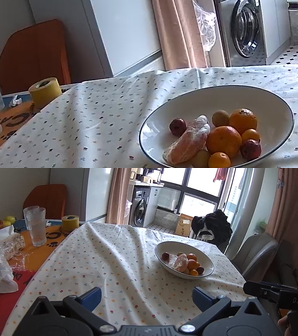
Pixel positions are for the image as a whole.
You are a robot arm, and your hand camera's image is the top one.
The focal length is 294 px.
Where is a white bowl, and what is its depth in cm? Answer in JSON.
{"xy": [270, 102], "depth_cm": 40.8}
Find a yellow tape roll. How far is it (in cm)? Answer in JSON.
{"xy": [44, 92], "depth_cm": 69.5}
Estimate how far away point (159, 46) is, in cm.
144.6
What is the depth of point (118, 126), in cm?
51.9
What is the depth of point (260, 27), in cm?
216.9
